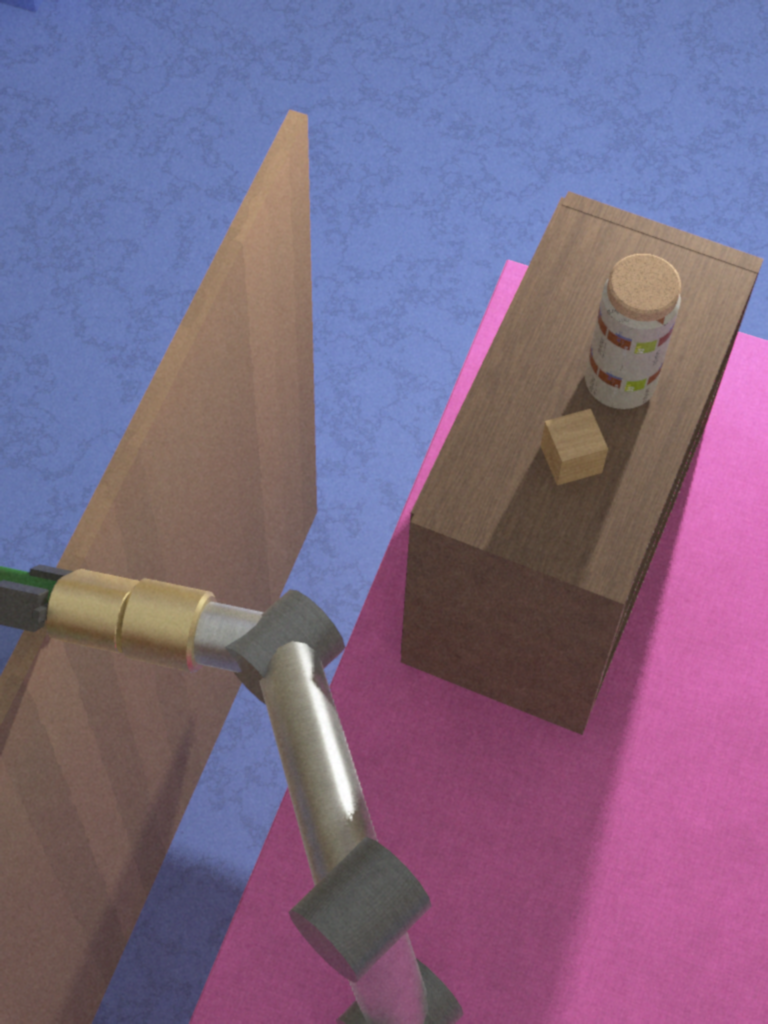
Which is farther out, the spot at [513, 453] or the spot at [382, 894]?

spot at [513, 453]

Which is farther out, the spot at [479, 18] or the block @ [574, 446]?

spot at [479, 18]

Which is farther out, the spot at [212, 455] or the jar @ [633, 331]?

spot at [212, 455]

Which is farther out, the spot at [109, 128] or the spot at [606, 499]?

spot at [109, 128]

